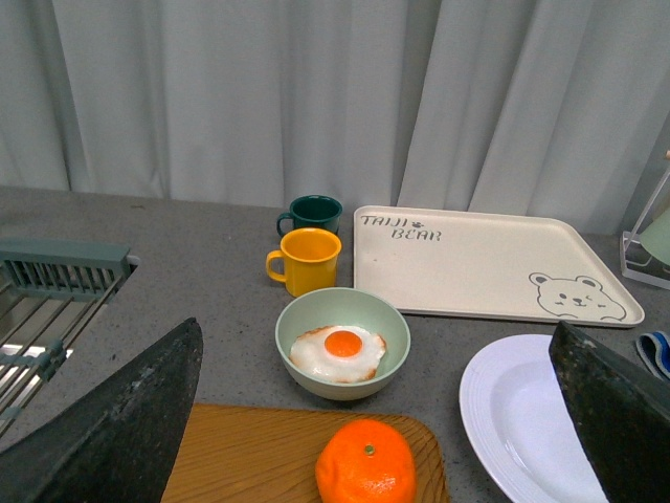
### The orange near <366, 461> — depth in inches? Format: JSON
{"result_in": 11.6}

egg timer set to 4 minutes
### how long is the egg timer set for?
4 minutes

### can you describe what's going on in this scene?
a dark gray table holds a bunch of kitchen things, including two mugs, a pale green bowl with a fried egg in it, a cream tray and a white plate. an orange sits on a brown wooden board at the front, with black gripper fingers coming in from both sides. a light gray curtain hangs behind it all.

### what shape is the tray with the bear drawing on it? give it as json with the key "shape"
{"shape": "rounded rectangle"}

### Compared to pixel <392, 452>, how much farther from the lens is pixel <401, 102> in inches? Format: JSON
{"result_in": 13.6}

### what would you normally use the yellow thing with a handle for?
drinking hot drinks

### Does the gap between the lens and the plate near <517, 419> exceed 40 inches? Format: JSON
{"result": false}

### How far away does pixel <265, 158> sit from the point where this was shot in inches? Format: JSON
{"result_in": 27.9}

